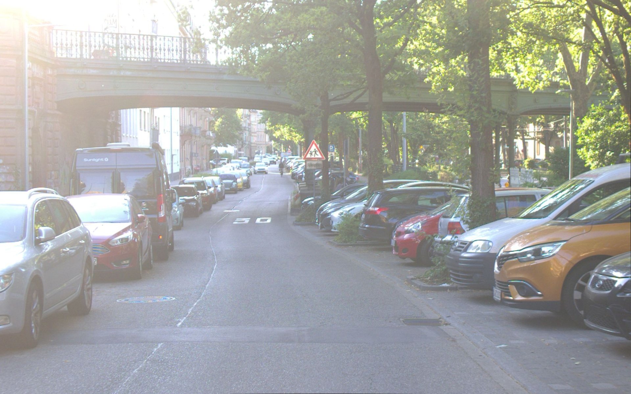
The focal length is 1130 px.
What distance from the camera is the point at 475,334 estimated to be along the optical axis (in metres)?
11.6

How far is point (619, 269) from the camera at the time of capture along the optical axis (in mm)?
9912

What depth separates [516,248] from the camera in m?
12.2

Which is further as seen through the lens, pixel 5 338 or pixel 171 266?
pixel 171 266

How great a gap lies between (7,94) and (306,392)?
108 ft

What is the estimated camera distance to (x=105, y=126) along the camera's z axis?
5351 cm

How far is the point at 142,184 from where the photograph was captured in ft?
78.0

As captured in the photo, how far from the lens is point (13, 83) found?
39034mm

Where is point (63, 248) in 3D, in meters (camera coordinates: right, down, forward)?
(-2.60, 0.57, 11.71)

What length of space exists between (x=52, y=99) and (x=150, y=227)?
24240mm

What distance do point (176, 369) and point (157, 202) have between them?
14.6m

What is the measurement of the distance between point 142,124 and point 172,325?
58.4 meters

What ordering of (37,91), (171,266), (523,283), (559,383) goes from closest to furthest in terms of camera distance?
(559,383), (523,283), (171,266), (37,91)

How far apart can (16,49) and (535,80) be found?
2572 cm

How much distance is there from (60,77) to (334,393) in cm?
3700

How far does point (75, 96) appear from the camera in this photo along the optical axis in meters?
44.6

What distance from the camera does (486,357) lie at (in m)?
10.1

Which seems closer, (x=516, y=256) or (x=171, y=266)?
(x=516, y=256)

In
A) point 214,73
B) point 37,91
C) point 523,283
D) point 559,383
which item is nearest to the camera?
point 559,383

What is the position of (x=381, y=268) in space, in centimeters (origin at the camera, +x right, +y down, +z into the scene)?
(129, 143, 2151)

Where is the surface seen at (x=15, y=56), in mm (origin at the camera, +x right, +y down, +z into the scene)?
(-10309, -4684, 39000)

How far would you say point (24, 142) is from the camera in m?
39.3

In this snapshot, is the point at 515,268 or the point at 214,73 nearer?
the point at 515,268
